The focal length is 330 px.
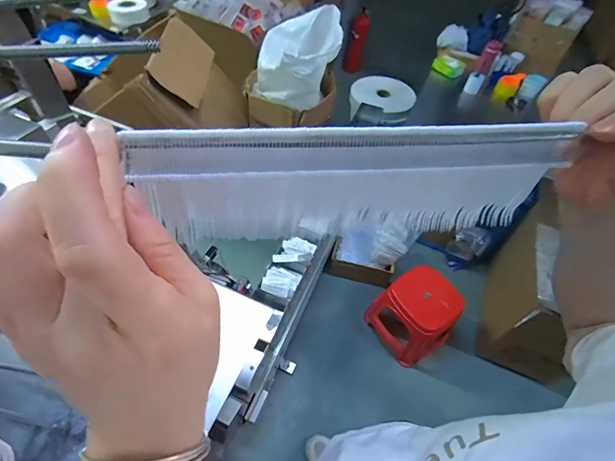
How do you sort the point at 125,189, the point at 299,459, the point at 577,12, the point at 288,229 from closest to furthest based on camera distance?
1. the point at 125,189
2. the point at 288,229
3. the point at 299,459
4. the point at 577,12

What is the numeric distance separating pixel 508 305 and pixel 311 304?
30.12 inches

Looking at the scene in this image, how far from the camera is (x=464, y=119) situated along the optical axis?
76.02 inches

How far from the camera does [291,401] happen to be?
1.261 m

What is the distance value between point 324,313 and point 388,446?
3.446ft

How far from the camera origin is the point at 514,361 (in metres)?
1.346

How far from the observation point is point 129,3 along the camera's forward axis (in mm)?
1703

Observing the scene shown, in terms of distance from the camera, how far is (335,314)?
148.5 centimetres

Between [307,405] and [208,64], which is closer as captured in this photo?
[307,405]

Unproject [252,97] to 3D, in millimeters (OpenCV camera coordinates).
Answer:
(-249, -598, 1509)

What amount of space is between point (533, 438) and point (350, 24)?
8.920 feet

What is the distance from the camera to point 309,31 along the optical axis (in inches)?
55.95

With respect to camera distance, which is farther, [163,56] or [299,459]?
[163,56]

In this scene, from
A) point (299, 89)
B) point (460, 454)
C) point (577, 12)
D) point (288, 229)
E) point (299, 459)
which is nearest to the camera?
point (288, 229)

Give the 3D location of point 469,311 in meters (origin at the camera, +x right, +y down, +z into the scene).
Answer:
(0.651, 0.323, 1.343)

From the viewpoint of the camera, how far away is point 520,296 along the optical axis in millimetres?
1207

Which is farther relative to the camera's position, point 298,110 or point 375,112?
point 375,112

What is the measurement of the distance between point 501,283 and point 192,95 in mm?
1379

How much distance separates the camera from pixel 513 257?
44.83 inches

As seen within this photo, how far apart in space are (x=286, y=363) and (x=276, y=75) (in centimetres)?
113.3

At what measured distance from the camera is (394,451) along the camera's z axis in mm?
401

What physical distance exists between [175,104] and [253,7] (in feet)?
2.963

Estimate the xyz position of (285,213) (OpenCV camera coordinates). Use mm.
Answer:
(-13, -10, 198)
